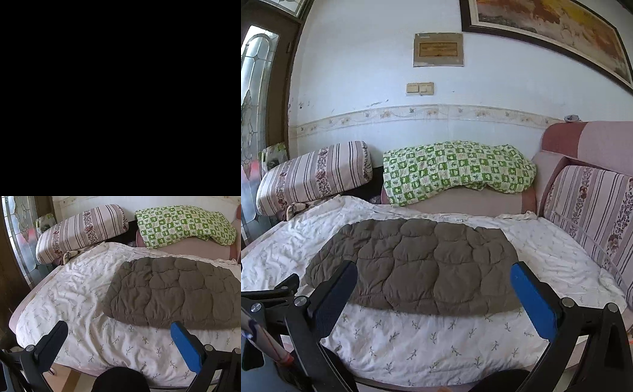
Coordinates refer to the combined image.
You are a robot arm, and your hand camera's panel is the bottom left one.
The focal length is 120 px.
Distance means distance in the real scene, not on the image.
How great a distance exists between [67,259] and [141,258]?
545 millimetres

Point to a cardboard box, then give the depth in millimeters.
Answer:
(63,381), 599 millimeters

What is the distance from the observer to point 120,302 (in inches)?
13.09

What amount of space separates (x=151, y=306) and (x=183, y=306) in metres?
0.087

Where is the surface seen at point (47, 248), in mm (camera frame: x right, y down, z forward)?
(-551, -333, 749)

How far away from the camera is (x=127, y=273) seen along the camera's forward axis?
1.415 ft

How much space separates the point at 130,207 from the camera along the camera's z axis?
33.54 inches

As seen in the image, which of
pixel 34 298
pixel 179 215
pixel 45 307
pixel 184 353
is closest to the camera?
pixel 184 353

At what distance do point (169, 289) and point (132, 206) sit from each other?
90.3 centimetres

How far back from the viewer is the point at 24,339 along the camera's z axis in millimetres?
332

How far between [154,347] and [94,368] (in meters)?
0.168

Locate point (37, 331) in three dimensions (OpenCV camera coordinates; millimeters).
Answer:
(-297, 139, 345)

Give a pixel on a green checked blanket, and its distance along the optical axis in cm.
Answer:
(185,223), 56.3 cm

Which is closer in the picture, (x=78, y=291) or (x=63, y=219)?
(x=78, y=291)

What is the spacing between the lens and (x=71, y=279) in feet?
1.964

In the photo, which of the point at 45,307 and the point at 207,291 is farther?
the point at 45,307

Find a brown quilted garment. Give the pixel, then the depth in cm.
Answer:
(177, 292), 31.2 cm

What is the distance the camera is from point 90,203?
0.900 metres

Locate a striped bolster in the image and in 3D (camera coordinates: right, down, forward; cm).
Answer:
[83,231], at (-25.9, -42.7, 72.7)

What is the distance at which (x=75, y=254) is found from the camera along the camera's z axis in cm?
79.4

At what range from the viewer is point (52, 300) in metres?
0.471
